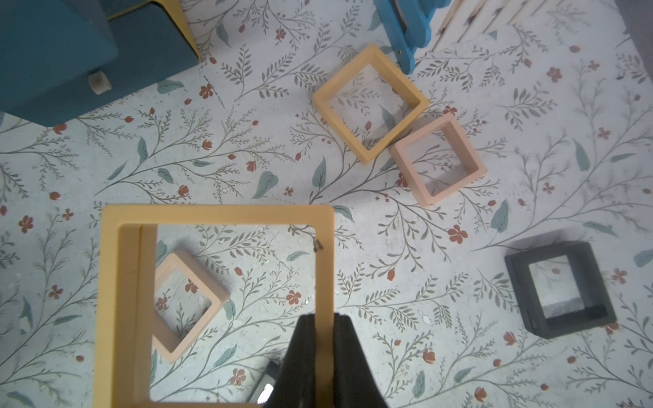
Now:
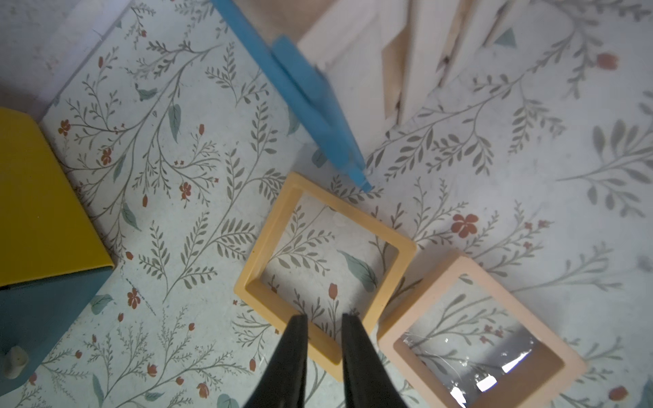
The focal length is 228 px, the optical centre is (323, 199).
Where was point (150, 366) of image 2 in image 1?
[206, 142]
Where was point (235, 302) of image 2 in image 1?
[297, 115]
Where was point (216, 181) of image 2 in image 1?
[308, 37]
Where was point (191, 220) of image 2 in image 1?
[279, 54]
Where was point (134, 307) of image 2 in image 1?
[204, 97]
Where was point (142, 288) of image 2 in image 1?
[217, 86]
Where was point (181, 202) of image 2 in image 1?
[274, 40]
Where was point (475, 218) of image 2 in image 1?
[455, 110]
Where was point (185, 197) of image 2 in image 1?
[278, 38]
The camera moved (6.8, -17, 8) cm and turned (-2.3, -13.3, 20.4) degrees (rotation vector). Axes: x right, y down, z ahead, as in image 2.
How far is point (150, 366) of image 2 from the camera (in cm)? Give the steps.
In image 1: (206, 142)
Lens distortion: small, but non-square pixels can throw off triangulation
Estimated depth ≈ 20.2 cm
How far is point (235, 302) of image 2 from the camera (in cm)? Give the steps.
In image 1: (297, 115)
Lens distortion: small, but non-square pixels can throw off triangulation
Estimated depth ≈ 18.1 cm
